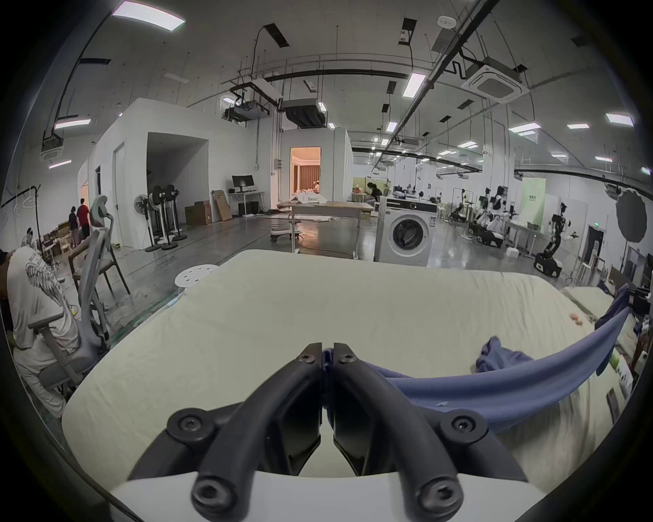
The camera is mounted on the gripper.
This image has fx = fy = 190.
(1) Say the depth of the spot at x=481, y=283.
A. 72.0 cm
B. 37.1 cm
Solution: A
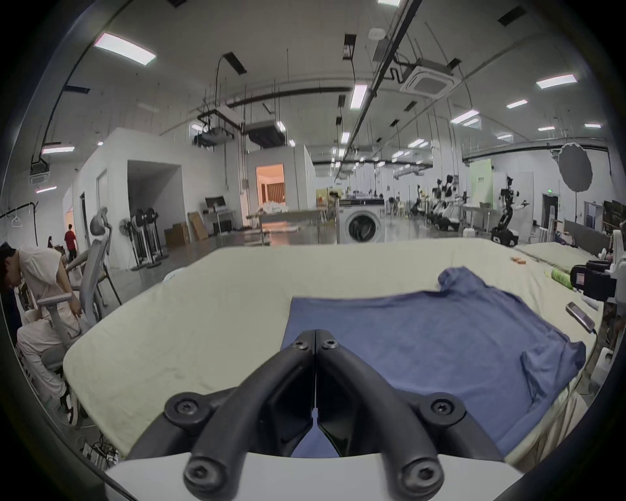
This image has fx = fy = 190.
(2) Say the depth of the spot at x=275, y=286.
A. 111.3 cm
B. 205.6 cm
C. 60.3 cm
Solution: C
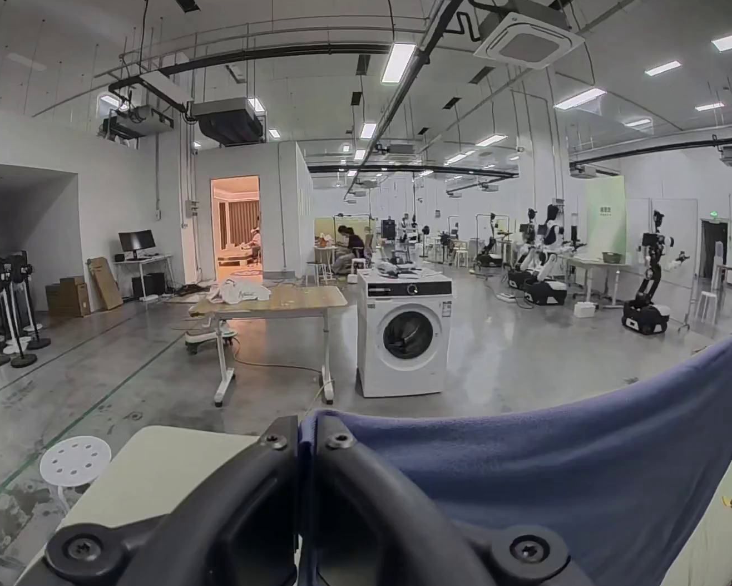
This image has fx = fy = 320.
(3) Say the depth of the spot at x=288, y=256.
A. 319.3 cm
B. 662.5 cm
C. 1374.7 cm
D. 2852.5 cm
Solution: B
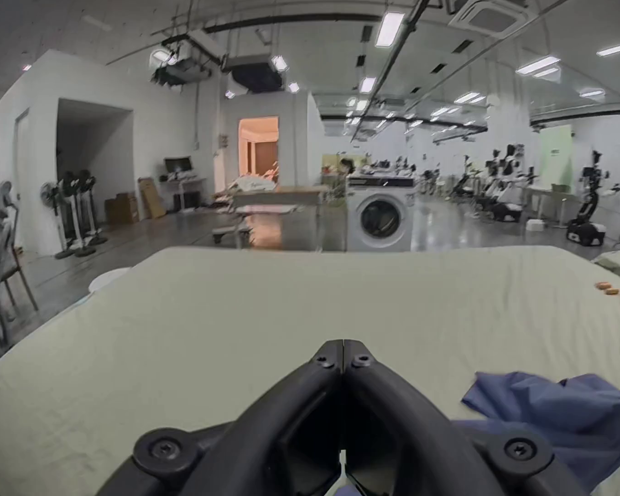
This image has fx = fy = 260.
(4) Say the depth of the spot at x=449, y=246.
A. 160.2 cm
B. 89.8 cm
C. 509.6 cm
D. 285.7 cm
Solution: D
